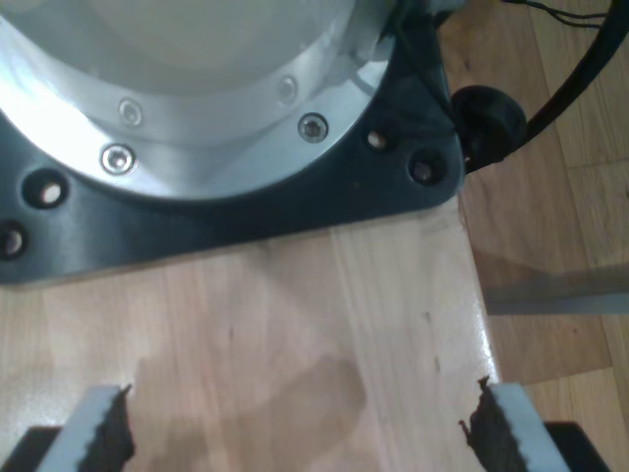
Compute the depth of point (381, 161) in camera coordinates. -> 18.0 cm.
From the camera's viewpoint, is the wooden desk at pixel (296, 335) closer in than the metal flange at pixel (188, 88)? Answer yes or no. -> No.
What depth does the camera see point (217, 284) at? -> 17.5 cm.
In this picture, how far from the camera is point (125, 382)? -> 16.9 cm.
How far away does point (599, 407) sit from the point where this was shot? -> 91.4 cm.
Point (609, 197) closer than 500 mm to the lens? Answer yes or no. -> No.
